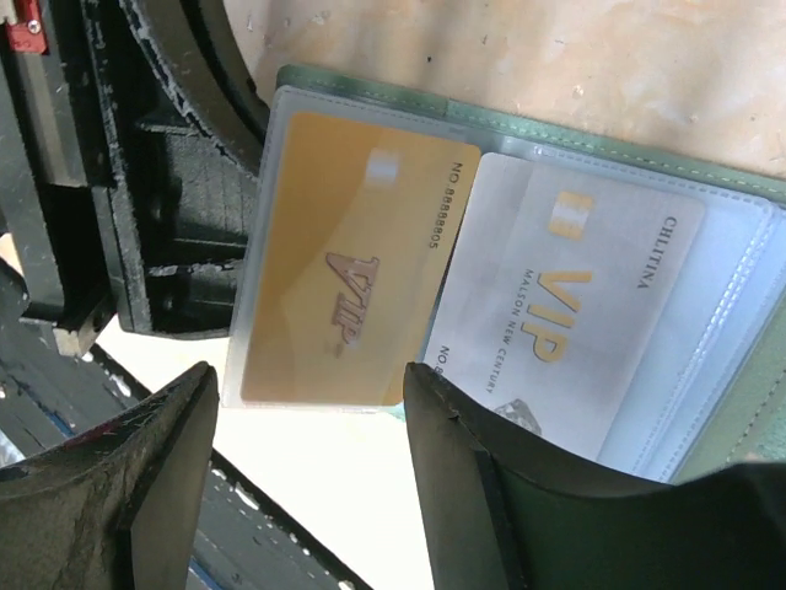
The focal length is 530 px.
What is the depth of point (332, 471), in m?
0.212
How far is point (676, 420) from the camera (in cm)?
13.9
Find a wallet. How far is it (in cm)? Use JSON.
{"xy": [603, 275], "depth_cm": 13.8}
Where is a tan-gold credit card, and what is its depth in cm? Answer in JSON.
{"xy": [371, 181], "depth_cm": 13.6}
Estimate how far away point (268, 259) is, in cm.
13.7
